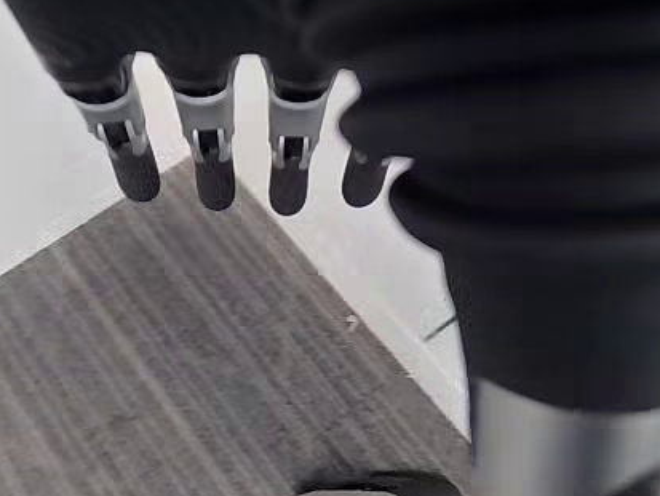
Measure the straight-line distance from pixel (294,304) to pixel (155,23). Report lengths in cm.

Straight line: 53.2 cm.

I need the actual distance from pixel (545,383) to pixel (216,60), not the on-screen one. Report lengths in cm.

Roughly 7.9 cm in a straight line.

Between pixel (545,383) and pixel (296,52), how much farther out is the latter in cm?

It's 2.2 cm deeper.

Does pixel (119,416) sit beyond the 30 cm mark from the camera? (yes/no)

Yes

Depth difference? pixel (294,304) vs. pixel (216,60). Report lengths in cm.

Pixel (294,304) is farther by 50.9 cm.

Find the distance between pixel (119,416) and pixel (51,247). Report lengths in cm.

Approximately 22.7 cm.

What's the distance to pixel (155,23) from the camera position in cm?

I'd say 8.1 cm.

